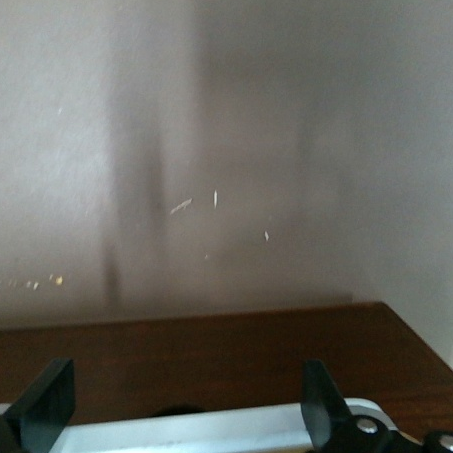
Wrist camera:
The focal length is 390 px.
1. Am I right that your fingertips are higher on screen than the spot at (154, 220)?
no
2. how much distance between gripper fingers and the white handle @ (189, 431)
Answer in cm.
2.5 centimeters
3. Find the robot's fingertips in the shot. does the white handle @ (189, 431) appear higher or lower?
lower
